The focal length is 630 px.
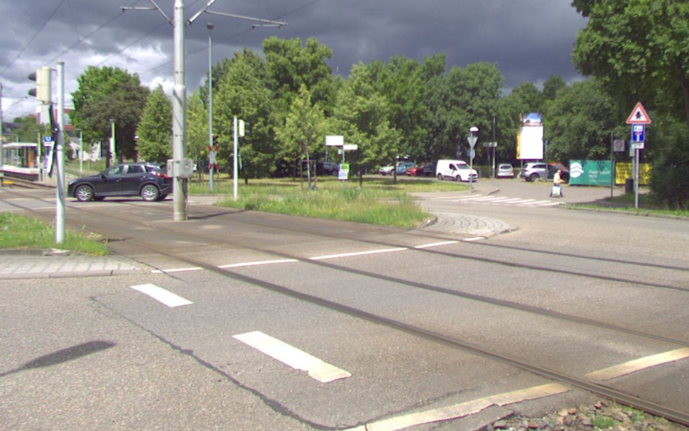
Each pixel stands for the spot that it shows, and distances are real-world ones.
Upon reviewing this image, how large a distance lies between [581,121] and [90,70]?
205 ft

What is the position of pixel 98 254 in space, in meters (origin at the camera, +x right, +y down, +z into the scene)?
(-3.94, 0.60, 10.41)

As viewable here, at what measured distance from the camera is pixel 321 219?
55.0 feet

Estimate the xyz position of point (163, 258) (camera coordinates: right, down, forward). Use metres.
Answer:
(-2.76, 0.63, 9.90)

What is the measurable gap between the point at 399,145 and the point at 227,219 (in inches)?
1292

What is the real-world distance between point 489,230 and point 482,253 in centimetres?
303

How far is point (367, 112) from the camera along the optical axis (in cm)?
4160

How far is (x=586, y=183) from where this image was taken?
4585cm

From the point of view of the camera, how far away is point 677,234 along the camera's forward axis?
1269 cm

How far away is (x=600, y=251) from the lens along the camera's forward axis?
9949mm

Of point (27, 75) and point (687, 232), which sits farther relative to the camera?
point (687, 232)

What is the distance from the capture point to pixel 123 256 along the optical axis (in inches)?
399

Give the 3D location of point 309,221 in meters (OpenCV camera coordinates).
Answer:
(-0.89, 0.13, 16.32)

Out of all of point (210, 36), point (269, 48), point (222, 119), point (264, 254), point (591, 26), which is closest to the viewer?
point (264, 254)

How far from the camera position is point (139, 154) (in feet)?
213

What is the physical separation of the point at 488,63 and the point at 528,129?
7.58m

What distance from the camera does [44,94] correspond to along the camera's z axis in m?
11.2

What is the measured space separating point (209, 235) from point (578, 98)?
40.7m

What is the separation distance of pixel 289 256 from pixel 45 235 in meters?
5.40

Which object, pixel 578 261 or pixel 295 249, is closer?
pixel 578 261

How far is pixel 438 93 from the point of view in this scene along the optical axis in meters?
61.2

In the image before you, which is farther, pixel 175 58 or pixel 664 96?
pixel 664 96

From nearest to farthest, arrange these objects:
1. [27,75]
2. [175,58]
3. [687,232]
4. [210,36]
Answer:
1. [27,75]
2. [687,232]
3. [175,58]
4. [210,36]
